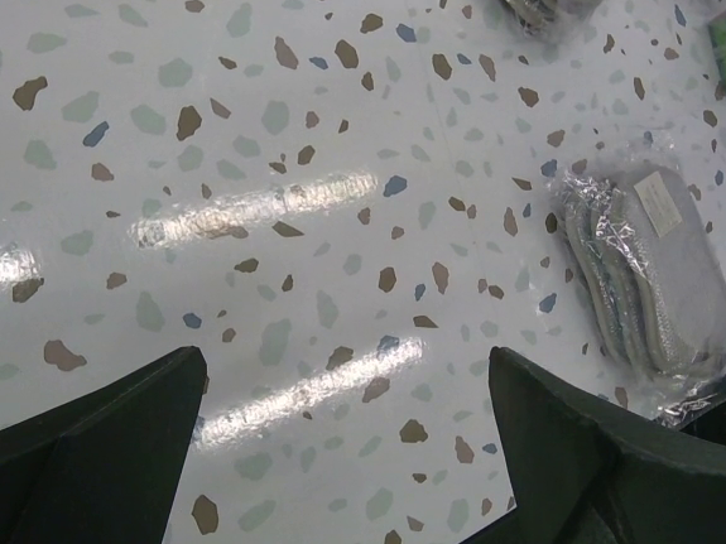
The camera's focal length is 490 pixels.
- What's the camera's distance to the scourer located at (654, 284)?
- Roughly 34.5 centimetres.
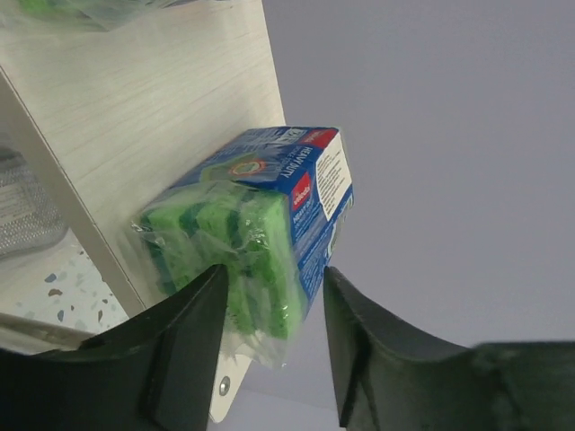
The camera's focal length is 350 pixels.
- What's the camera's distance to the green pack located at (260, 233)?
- Roughly 13.1 centimetres.
